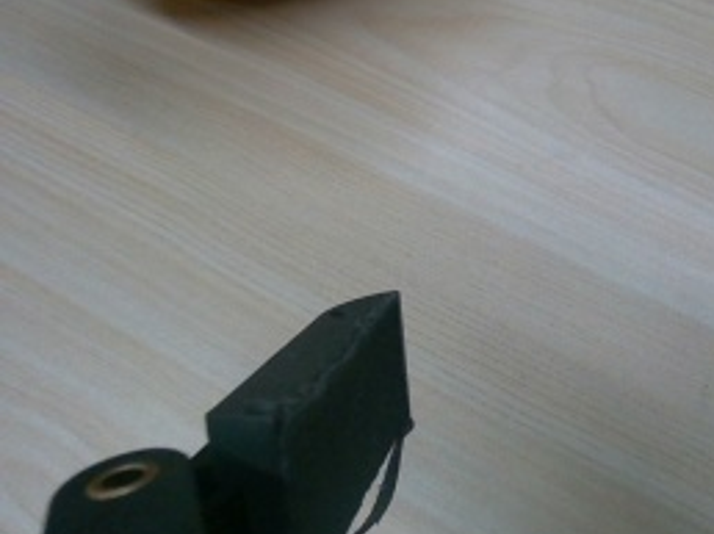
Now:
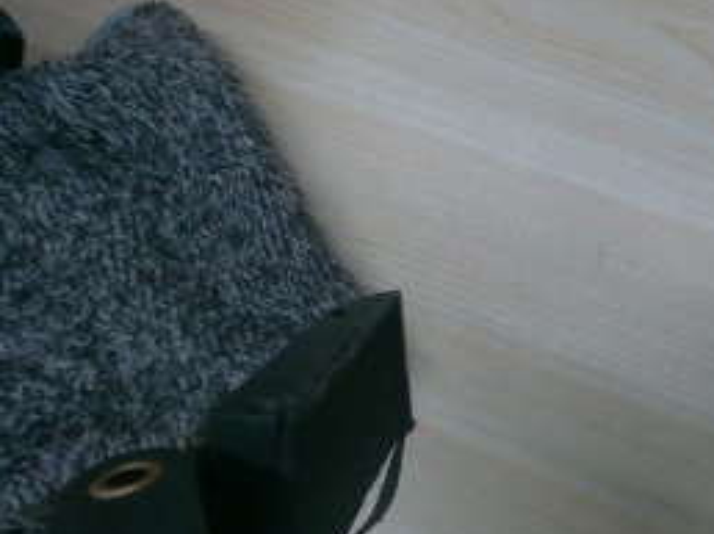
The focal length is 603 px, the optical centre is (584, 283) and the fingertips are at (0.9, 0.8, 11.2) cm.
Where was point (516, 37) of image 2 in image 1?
[626, 143]
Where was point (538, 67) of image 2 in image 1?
[648, 179]
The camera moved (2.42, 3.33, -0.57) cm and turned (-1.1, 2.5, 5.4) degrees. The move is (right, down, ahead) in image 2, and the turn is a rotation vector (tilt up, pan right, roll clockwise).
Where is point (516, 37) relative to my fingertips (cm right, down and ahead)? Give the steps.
Match in image 1: (626, 143)
Lens distortion: small
Without the rotation = (626, 143) rotated by (1.1, -2.5, -5.4) degrees = (586, 129)
Disparity in y = 129 - 37 = 92 px
Pixels from centre = 129 - 283 = -154 px
Depth = (focal length * move down - pixels from centre * move ahead) / disparity = (603 * 3.33 - (-154) * (-0.57)) / 92 = (2007.99 - 87.78) / 92 = 1920.21 / 92 = 20.9 cm
Right of the camera = (x - centre x) * depth / focal length = (516 - 584) * 20.9 / 603 = -2.4 cm
Down from the camera = (y - centre y) * depth / focal length = (37 - 283) * 20.9 / 603 = -8.5 cm
Offset = (right, down, depth) - fingertips = (-2.4, -8.5, 20.9) - (0.9, 0.8, 11.2) = (-3.3, -9.3, 9.7) cm
Between the fingers? no
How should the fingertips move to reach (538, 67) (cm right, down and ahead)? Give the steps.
Match in image 1: (648, 179)
Lens distortion: small
Without the rotation = (648, 179) rotated by (1.1, -2.5, -5.4) degrees = (611, 163)
Disparity in y = 163 - 67 = 96 px
Pixels from centre = 163 - 283 = -120 px
Depth = (focal length * move down - pixels from centre * move ahead) / disparity = (603 * 3.33 - (-120) * (-0.57)) / 96 = (2007.99 - 68.4) / 96 = 1939.59 / 96 = 20.2 cm
Right of the camera = (x - centre x) * depth / focal length = (538 - 584) * 20.2 / 603 = -1.5 cm
Down from the camera = (y - centre y) * depth / focal length = (67 - 283) * 20.2 / 603 = -7.2 cm
Offset = (right, down, depth) - fingertips = (-1.5, -7.2, 20.2) - (0.9, 0.8, 11.2) = (-2.4, -8.0, 9.0) cm
Between the fingers? no
